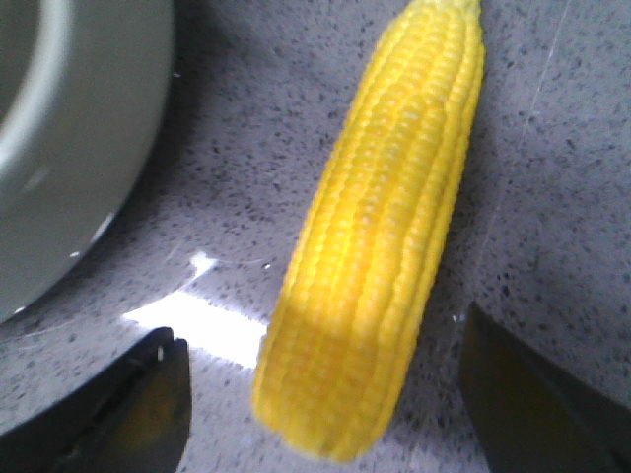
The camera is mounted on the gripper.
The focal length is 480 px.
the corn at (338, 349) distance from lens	15.2 centimeters
